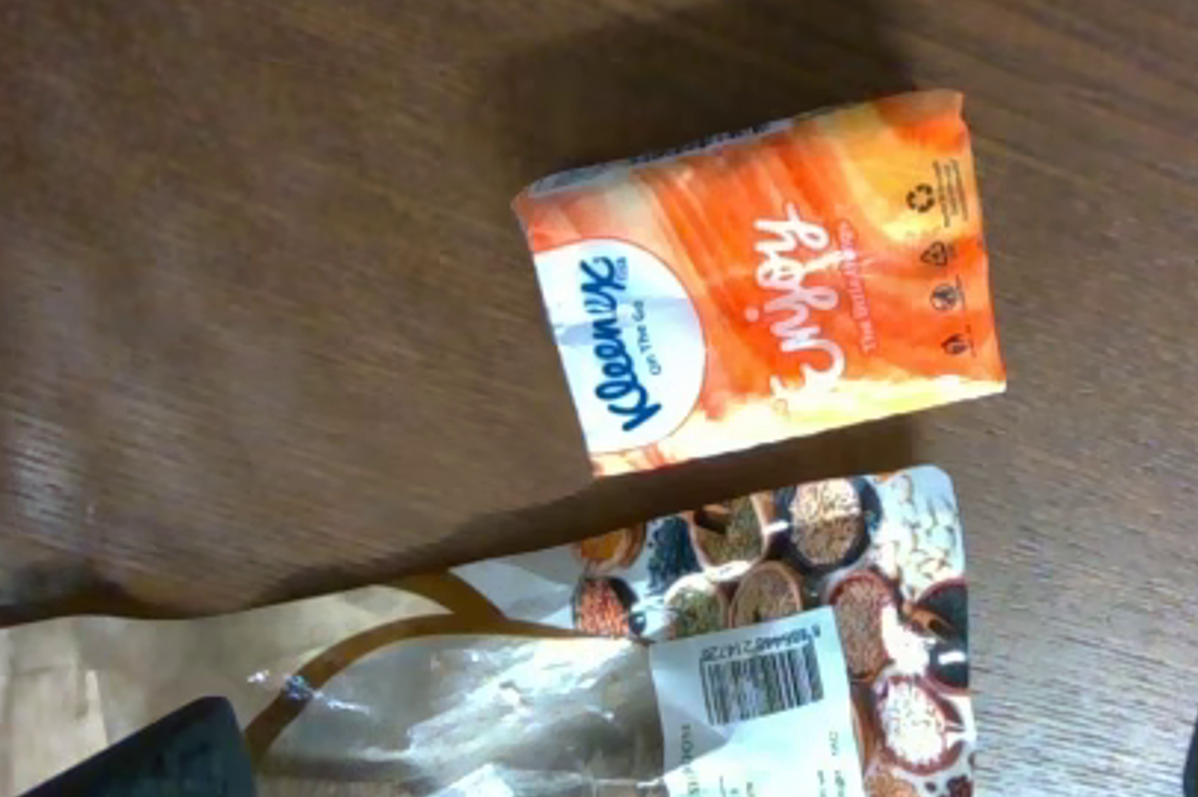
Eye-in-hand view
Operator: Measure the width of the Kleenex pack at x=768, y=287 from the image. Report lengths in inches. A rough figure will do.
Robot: 2 inches
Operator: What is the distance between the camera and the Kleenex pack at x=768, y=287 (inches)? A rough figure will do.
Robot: 6 inches
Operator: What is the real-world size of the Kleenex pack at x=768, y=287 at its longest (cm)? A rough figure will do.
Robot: 7 centimetres
